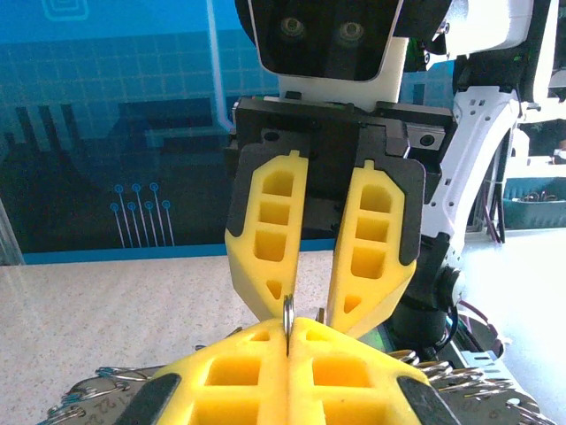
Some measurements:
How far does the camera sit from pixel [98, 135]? 66.1 cm
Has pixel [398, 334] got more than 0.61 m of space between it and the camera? no
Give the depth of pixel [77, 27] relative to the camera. 58.8 cm
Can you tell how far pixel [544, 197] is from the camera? 81.4 cm
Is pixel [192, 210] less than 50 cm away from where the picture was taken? no
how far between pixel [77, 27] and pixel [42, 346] 51.9 cm
